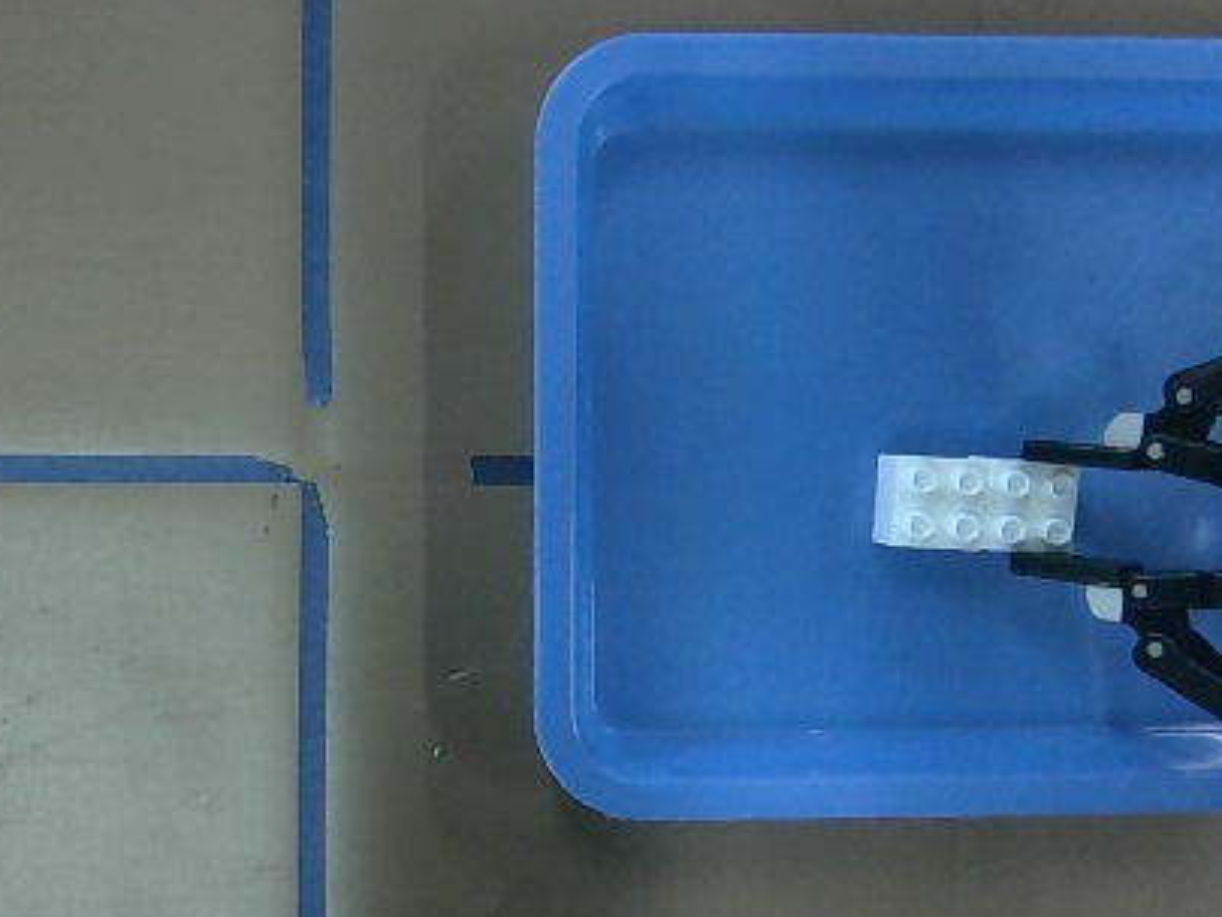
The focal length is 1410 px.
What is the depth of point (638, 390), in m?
0.496
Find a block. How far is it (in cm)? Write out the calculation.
Location: (979, 499)
Opposite edges: (877, 499), (1076, 510)
Size in the image = sqrt((1076 - 877)^2 + (510 - 499)^2) = 199 px
Real size: about 6.7 cm
Depth = focal length * real size / size in the image = 1410 * 6.7 / 199 = 47.5 cm
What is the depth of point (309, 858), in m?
0.509
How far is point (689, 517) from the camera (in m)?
0.503
